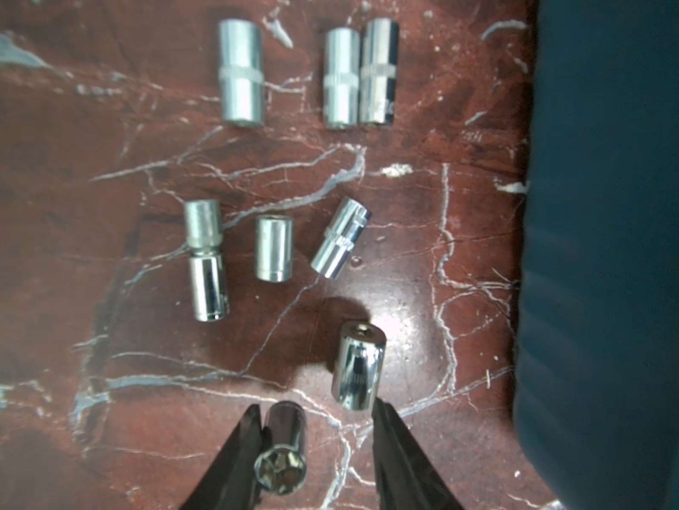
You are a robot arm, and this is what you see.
In your own frame, how far and which ways do you need to move to touch the socket at pixel column 282, row 449 (centimeters)? A rough figure will do. Count right and up and forward as positive.
[-1, +0, -1]

I'm trying to aim at the box at pixel column 618, row 265 — tell me the sideways and up/down shift. [centimeters] A rough figure will do. Count right and up as positive.
[+8, +5]

